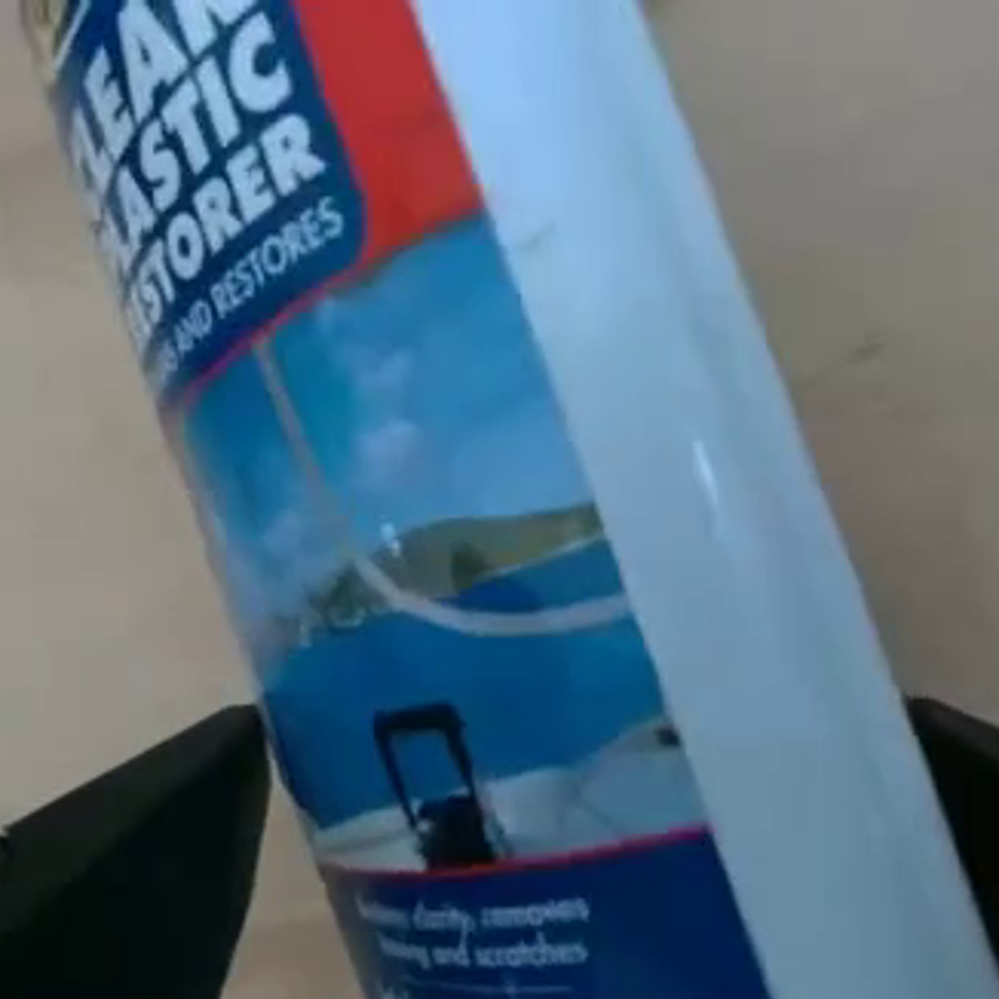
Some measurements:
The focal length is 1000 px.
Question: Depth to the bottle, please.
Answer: 2.7 inches

